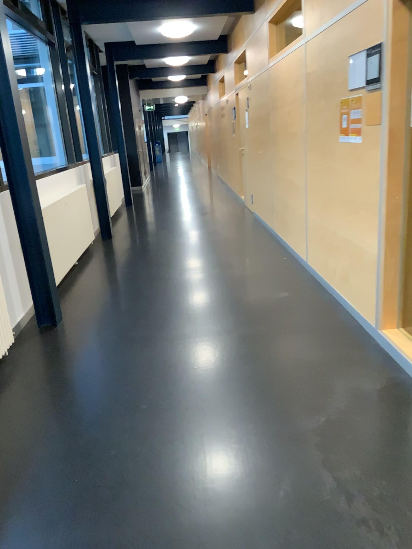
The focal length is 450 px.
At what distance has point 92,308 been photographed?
3.92 meters

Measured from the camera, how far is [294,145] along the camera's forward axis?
180 inches

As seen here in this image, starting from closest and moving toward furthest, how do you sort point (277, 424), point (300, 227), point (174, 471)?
point (174, 471) → point (277, 424) → point (300, 227)

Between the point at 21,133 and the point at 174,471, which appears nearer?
the point at 174,471

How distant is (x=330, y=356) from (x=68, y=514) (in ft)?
5.67

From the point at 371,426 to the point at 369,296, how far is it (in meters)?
1.10

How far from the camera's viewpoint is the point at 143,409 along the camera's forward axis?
7.98ft

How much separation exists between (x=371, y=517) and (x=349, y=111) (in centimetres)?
243

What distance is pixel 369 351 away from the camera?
283cm

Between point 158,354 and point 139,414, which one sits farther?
point 158,354

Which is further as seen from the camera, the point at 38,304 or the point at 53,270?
the point at 53,270

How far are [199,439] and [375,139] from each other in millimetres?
1974

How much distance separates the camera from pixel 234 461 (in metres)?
2.00

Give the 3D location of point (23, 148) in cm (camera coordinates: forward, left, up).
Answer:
(340, 135, 90)

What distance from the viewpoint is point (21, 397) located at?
263 centimetres

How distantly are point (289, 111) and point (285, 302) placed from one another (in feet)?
6.85

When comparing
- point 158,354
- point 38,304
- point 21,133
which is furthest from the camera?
point 38,304

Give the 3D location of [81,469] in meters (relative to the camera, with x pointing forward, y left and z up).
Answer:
(2.02, 0.55, -0.89)

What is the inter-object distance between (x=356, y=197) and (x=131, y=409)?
6.61ft

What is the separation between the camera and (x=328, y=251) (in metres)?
3.80

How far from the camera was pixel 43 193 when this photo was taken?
4.45 metres

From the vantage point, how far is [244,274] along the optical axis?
4.47 m

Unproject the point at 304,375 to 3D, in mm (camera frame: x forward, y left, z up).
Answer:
(2635, -577, -619)
